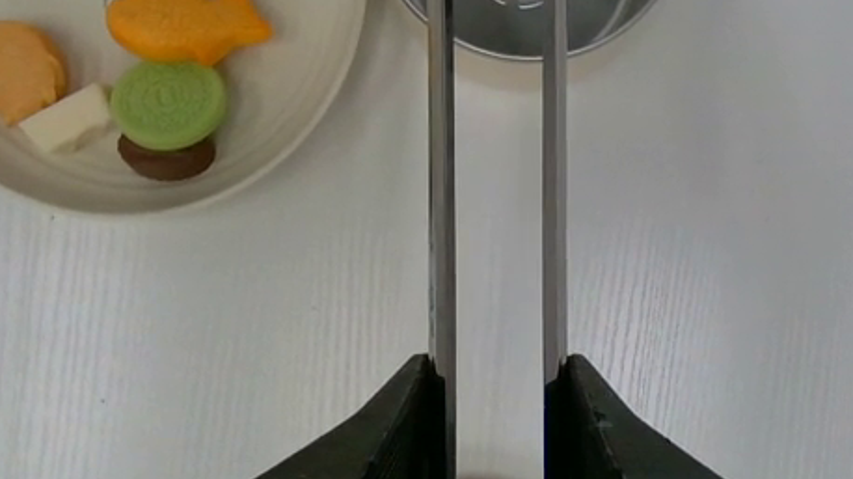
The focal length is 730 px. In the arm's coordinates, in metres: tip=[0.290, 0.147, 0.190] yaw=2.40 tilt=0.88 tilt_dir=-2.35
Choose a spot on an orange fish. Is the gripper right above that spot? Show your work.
Orange fish: at (189, 21)
Going straight down, the gripper lands at: (482, 313)
Error right in the image ≈ -0.118 m
Error up in the image ≈ 0.117 m
Image right, in the arm's axes = (cos(yaw), sin(yaw)) = (cos(2.40), sin(2.40)) = (-0.737, 0.675)
Image up, in the arm's axes = (-sin(yaw), cos(yaw)) = (-0.675, -0.737)
Move = error right × image right + error up × image up = -0.118 × (-0.737, 0.675) + 0.117 × (-0.675, -0.737) = (0.008, -0.166) m
Goal = tip + move = (0.290, 0.147) + (0.008, -0.166) = (0.298, -0.019) m
Distance to move = √(0.008² + (-0.166)²) = 0.166 m
Lined up (within 0.02 m)? 0.166 ≥ 0.02, so no
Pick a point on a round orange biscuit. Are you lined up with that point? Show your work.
Round orange biscuit: at (12, 69)
Going straight down, the gripper lands at: (482, 313)
Error right in the image ≈ -0.191 m
Error up in the image ≈ 0.098 m
Image right, in the arm's axes = (cos(yaw), sin(yaw)) = (cos(2.40), sin(2.40)) = (-0.737, 0.675)
Image up, in the arm's axes = (-sin(yaw), cos(yaw)) = (-0.675, -0.737)
Move = error right × image right + error up × image up = -0.191 × (-0.737, 0.675) + 0.098 × (-0.675, -0.737) = (0.075, -0.201) m
Goal = tip + move = (0.290, 0.147) + (0.075, -0.201) = (0.365, -0.054) m
Distance to move = √(0.075² + (-0.201)²) = 0.215 m
Lined up (within 0.02 m)? 0.215 ≥ 0.02, so no
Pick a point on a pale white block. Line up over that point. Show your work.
Pale white block: at (67, 120)
Going straight down, the gripper lands at: (482, 313)
Error right in the image ≈ -0.167 m
Error up in the image ≈ 0.077 m
Image right, in the arm's axes = (cos(yaw), sin(yaw)) = (cos(2.40), sin(2.40)) = (-0.737, 0.675)
Image up, in the arm's axes = (-sin(yaw), cos(yaw)) = (-0.675, -0.737)
Move = error right × image right + error up × image up = -0.167 × (-0.737, 0.675) + 0.077 × (-0.675, -0.737) = (0.071, -0.169) m
Goal = tip + move = (0.290, 0.147) + (0.071, -0.169) = (0.361, -0.022) m
Distance to move = √(0.071² + (-0.169)²) = 0.183 m
Lined up before moving (within 0.02 m)? 0.183 ≥ 0.02, so no
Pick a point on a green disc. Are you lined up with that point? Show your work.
Green disc: at (170, 105)
Going straight down, the gripper lands at: (482, 313)
Error right in the image ≈ -0.127 m
Error up in the image ≈ 0.083 m
Image right, in the arm's axes = (cos(yaw), sin(yaw)) = (cos(2.40), sin(2.40)) = (-0.737, 0.675)
Image up, in the arm's axes = (-sin(yaw), cos(yaw)) = (-0.675, -0.737)
Move = error right × image right + error up × image up = -0.127 × (-0.737, 0.675) + 0.083 × (-0.675, -0.737) = (0.038, -0.147) m
Goal = tip + move = (0.290, 0.147) + (0.038, -0.147) = (0.328, 0.000) m
Distance to move = √(0.038² + (-0.147)²) = 0.152 m
Lined up (within 0.02 m)? 0.152 ≥ 0.02, so no
